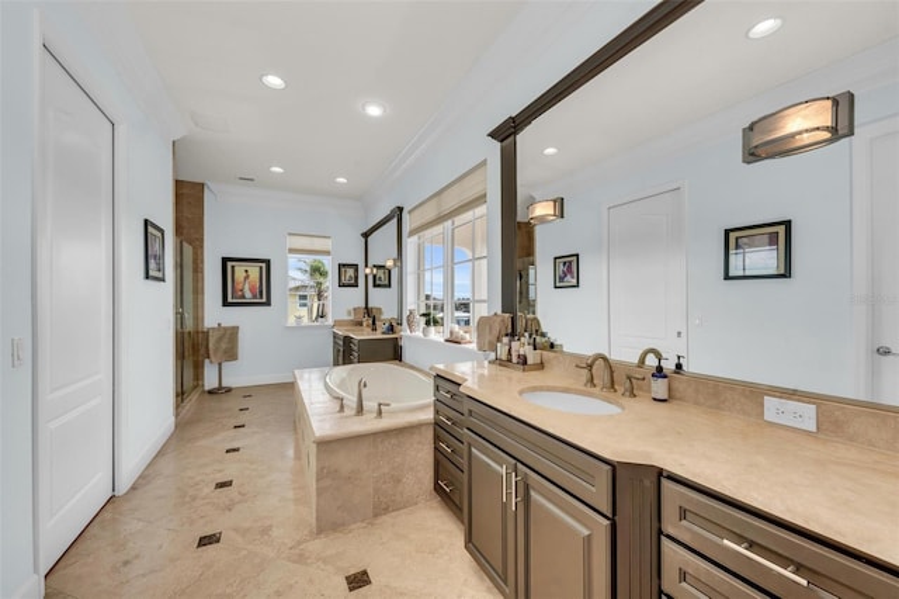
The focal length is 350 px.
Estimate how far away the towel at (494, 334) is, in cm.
226.4
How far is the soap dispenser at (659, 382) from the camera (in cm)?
132.8
